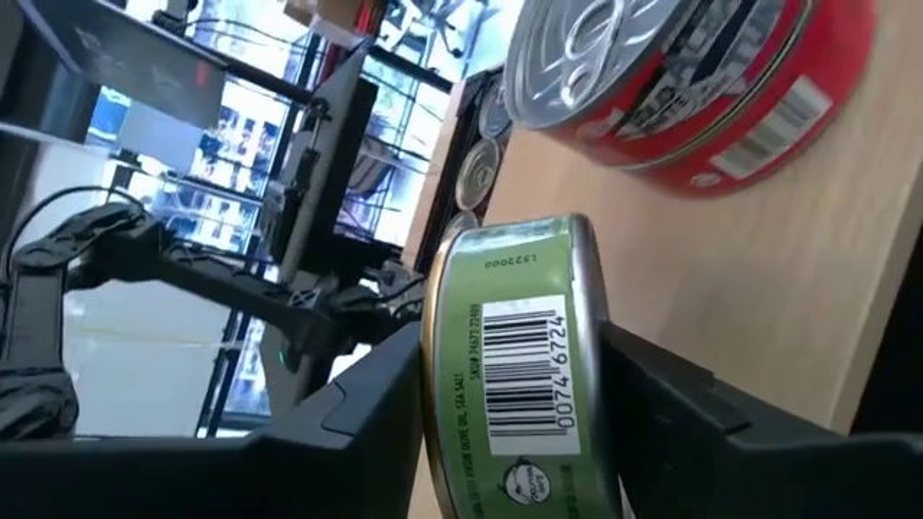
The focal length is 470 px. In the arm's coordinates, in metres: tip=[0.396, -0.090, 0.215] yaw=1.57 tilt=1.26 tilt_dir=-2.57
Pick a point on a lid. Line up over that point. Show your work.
Lid: at (430, 366)
Spot straight below the gripper: (705, 387)
Offset right in the image ≈ 0.006 m (as if seen from straight overhead; perspective puts the point's pixel left of the landing spot)
Offset up in the image ≈ -0.013 m (as if seen from straight overhead; perspective puts the point's pixel above the landing spot)
Image right, in the arm's axes = (cos(yaw), sin(yaw)) = (cos(1.57), sin(1.57)) = (0.001, 1.000)
Image up, in the arm's axes = (-sin(yaw), cos(yaw)) = (-1.000, 0.001)
Move = offset right × image right + offset up × image up = 0.006 × (0.001, 1.000) + (-0.013) × (-1.000, 0.001) = (0.013, 0.006) m
New position = tip + move = (0.396, -0.090) + (0.013, 0.006) = (0.409, -0.084) m
Distance to move = √(0.013² + 0.006²) = 0.014 m
Lined up before the move (within 0.02 m)? 0.014 < 0.02, so yes
